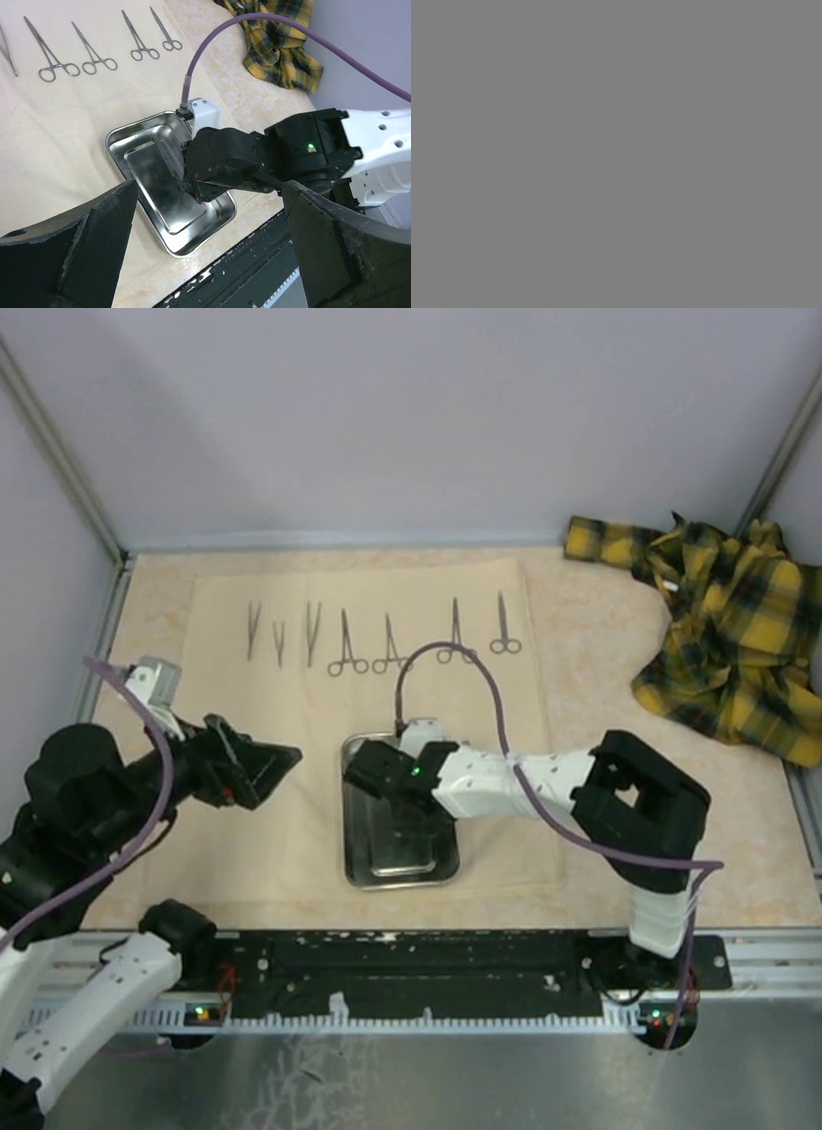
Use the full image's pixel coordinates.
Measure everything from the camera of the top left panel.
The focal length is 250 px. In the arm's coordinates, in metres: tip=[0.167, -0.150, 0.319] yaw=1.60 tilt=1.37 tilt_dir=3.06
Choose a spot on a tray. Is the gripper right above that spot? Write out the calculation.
Tray: at (125, 137)
Where the gripper would land: (123, 246)
Gap right in the image ≈ -0.027 m
Gap up in the image ≈ 0.186 m
Image right, in the arm's axes = (cos(yaw), sin(yaw)) = (cos(1.60), sin(1.60)) = (-0.029, 1.000)
Image up, in the arm's axes = (-sin(yaw), cos(yaw)) = (-1.000, -0.029)
Move = gap right · image right + gap up · image up = -0.027 · (-0.029, 1.000) + 0.186 · (-1.000, -0.029) = (-0.185, -0.032) m
Goal = tip + move = (0.167, -0.150) + (-0.185, -0.032) = (-0.018, -0.182) m
Length of the move = √((-0.185)² + (-0.032)²) = 0.188 m
Lined up (within 0.02 m)? 0.188 ≥ 0.02, so no
